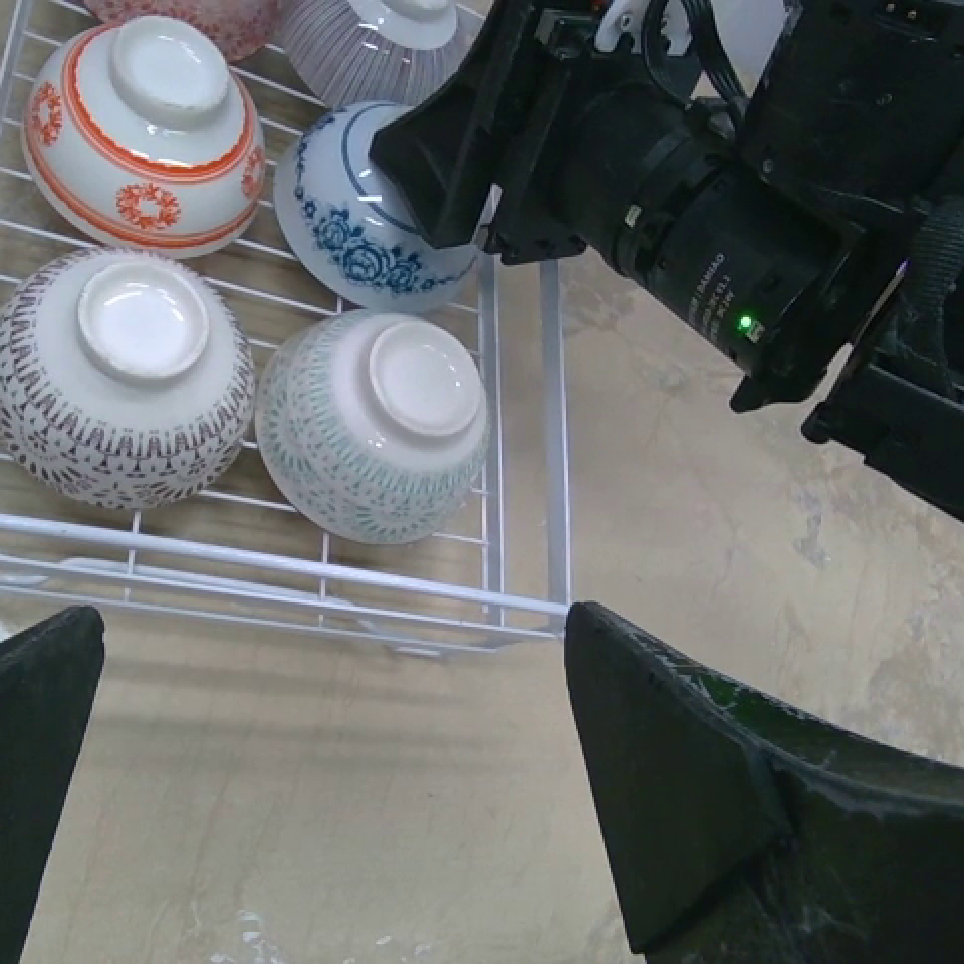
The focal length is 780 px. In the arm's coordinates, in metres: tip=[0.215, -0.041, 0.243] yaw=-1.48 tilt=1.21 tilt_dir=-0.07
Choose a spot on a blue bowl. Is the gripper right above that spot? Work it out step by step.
Blue bowl: pixel (356, 223)
Going straight down, the gripper lands at: (146, 704)
Error right in the image ≈ 0.064 m
Error up in the image ≈ 0.214 m
Image right, in the arm's axes = (cos(yaw), sin(yaw)) = (cos(-1.48), sin(-1.48)) = (0.091, -0.996)
Image up, in the arm's axes = (-sin(yaw), cos(yaw)) = (0.996, 0.091)
Move = error right * image right + error up * image up = 0.064 * (0.091, -0.996) + 0.214 * (0.996, 0.091) = (0.219, -0.044) m
Goal = tip + move = (0.215, -0.041) + (0.219, -0.044) = (0.434, -0.085) m
Distance to move = sqrt(0.219^2 + (-0.044)^2) = 0.223 m
Lined up (within 0.02 m)? 0.223 >= 0.02, so no
